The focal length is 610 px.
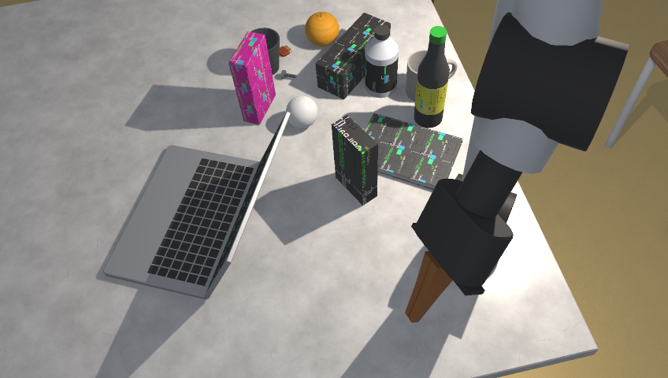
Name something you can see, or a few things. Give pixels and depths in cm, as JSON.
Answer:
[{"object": "box", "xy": [355, 159], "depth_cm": 106.2}, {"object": "ball", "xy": [302, 112], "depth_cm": 122.4}, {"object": "laptop", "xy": [190, 220], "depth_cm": 114.5}, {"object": "book", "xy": [413, 150], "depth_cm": 121.0}]

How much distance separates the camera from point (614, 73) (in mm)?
455

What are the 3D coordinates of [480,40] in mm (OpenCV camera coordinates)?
(609, -618, 2530)

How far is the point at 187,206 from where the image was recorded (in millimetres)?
1164

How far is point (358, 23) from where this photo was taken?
4.408ft

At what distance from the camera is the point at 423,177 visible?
3.847 ft

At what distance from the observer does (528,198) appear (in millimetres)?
2083

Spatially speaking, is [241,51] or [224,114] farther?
[224,114]

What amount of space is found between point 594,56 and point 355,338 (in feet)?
2.205

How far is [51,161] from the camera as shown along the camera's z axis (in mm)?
1258

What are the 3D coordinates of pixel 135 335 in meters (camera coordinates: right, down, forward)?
(-0.339, 0.250, 1.034)

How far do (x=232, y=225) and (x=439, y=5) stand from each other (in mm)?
1882

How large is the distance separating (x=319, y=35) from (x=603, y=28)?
5.503 ft

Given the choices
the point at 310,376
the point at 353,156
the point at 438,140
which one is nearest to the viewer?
the point at 310,376

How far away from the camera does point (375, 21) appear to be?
4.409 feet

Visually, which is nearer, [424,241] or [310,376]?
[424,241]

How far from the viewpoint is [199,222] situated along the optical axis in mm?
1141

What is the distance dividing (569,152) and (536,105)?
1.841 meters
